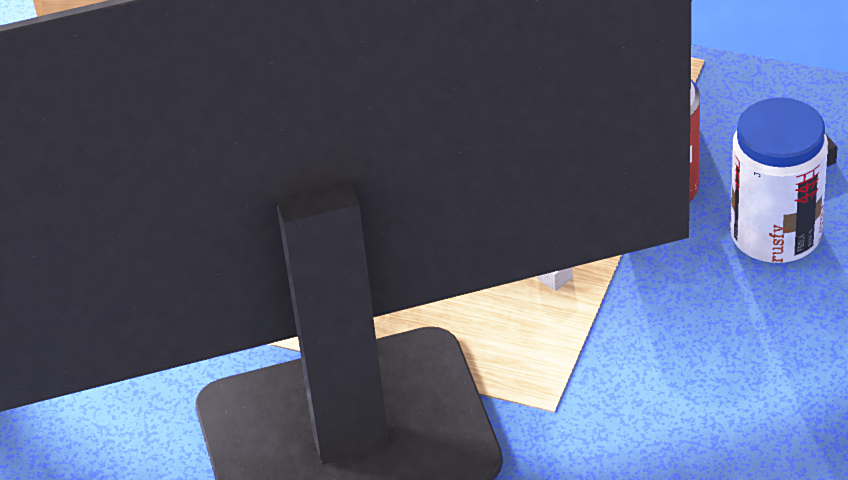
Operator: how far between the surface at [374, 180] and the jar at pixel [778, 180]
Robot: Approximately 0.39 meters.
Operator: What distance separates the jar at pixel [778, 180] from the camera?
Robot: Approximately 1.97 meters.
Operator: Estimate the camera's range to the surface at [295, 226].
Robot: Approximately 1.73 meters.
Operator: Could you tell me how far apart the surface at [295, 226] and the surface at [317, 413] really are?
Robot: Approximately 0.20 meters.
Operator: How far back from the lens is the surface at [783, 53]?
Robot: Approximately 3.43 meters.
